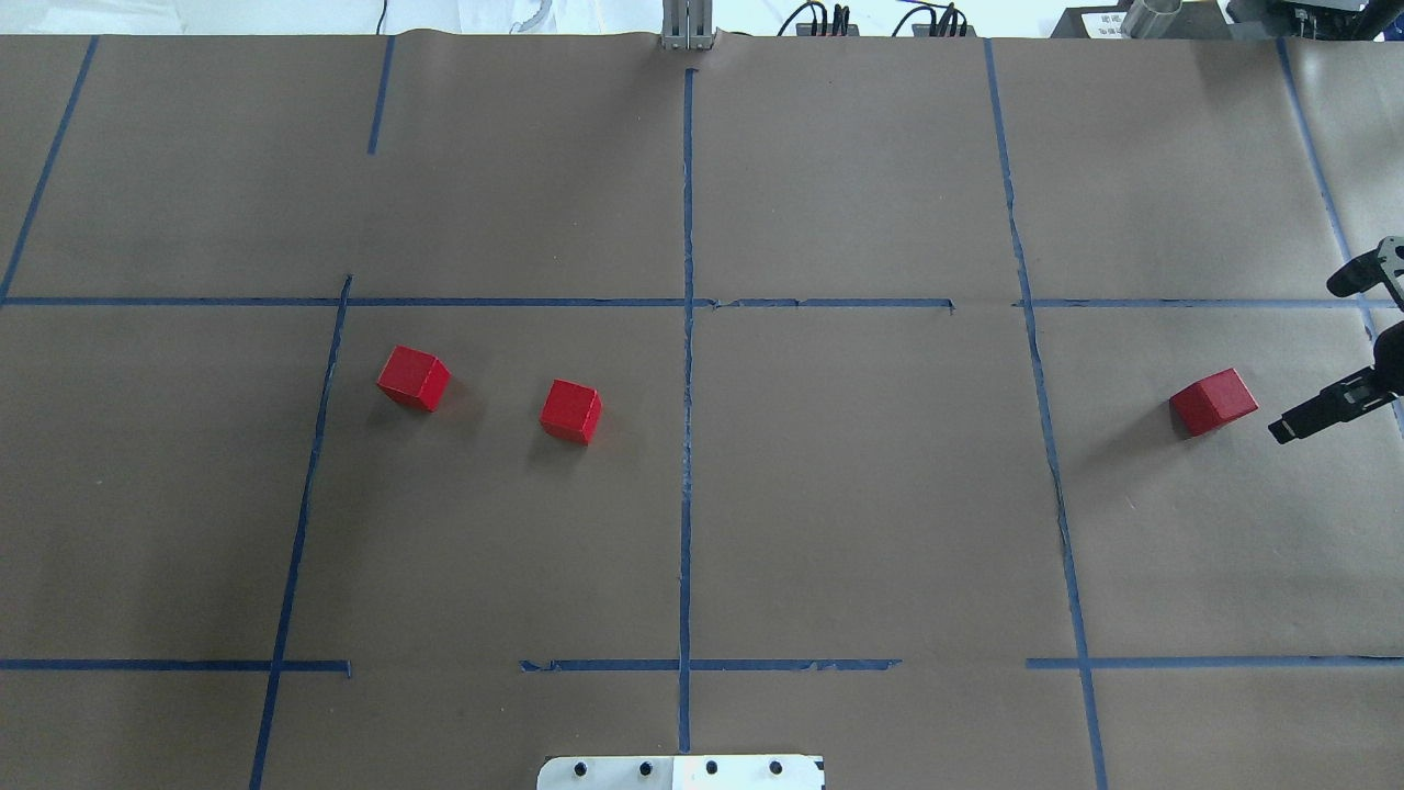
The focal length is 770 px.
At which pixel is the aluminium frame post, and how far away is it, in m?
(687, 24), 0.992 m
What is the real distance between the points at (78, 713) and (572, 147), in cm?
79.1
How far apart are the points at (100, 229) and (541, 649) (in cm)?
74.5
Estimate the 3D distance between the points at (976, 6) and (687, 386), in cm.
82.3
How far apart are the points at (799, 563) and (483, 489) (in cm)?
34.3
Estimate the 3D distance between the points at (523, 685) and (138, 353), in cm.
57.9
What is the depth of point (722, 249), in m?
0.926
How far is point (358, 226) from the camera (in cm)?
93.1
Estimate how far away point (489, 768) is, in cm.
72.2
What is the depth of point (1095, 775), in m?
0.724
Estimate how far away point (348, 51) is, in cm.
102.4
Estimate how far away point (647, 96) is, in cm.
100.3
